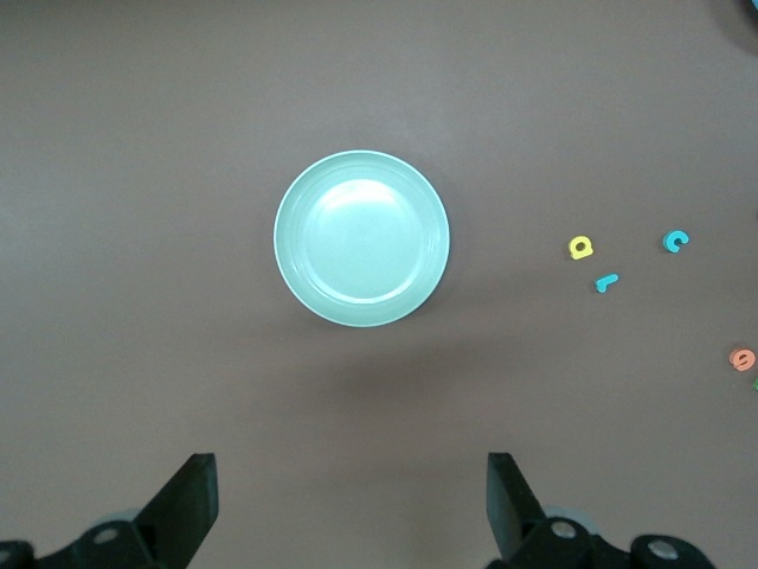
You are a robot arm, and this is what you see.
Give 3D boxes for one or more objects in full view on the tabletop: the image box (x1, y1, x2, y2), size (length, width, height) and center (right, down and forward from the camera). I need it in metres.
turquoise plate: [274, 151, 449, 327], [0.193, 0.193, 0.021], [-0.019, -0.051, 0.532] m

